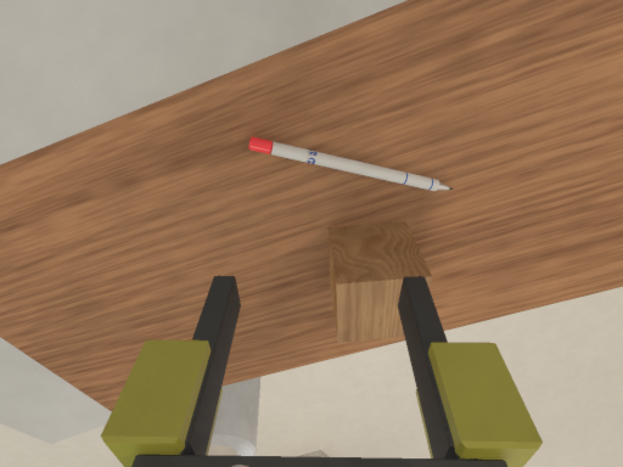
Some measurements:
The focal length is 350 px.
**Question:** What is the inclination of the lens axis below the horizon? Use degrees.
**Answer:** 53

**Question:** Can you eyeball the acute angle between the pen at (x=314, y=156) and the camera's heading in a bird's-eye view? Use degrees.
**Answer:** 71

